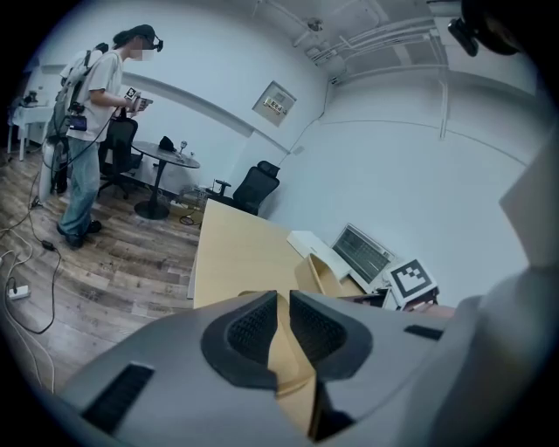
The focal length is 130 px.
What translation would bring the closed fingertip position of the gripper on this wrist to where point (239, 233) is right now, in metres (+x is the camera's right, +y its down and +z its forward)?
(-0.166, -0.017, 0.381)

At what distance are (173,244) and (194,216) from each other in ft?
1.903

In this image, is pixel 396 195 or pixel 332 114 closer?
pixel 396 195

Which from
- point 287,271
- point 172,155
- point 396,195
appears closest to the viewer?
point 287,271

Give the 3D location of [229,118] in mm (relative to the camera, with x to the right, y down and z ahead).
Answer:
(-709, -1458, 1453)

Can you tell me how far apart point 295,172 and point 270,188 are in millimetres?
489

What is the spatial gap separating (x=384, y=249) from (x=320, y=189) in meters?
0.990

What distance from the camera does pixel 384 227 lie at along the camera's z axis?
2.630 ft

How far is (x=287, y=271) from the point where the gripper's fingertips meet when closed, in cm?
34.9

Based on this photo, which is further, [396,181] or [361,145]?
[361,145]

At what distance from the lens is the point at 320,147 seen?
157.6 centimetres

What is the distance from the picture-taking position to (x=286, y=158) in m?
1.975

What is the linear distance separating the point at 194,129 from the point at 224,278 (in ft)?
6.665

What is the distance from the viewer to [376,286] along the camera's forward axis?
541 millimetres

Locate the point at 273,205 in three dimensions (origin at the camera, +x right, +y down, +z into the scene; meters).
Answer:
(-0.113, -0.294, 2.059)

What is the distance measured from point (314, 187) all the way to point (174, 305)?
66.74 inches

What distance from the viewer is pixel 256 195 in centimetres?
170.8

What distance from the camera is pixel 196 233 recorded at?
1409mm

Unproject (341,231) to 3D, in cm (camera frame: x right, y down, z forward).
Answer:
(38.3, 4.8, 78.4)

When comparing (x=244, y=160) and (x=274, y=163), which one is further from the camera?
(x=274, y=163)

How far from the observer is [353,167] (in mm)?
1131

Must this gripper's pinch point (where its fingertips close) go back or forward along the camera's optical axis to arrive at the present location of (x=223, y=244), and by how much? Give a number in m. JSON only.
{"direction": "forward", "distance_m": 0.273}

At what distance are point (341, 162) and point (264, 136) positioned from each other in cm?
118.5

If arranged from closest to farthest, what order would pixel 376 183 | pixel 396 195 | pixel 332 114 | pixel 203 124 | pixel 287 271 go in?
1. pixel 287 271
2. pixel 396 195
3. pixel 376 183
4. pixel 203 124
5. pixel 332 114

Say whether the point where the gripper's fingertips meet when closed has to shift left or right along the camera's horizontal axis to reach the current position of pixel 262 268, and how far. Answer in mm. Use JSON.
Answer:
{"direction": "left", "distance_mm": 64}

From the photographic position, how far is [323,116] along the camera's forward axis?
1.722 metres

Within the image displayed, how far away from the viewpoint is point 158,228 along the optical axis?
1102mm
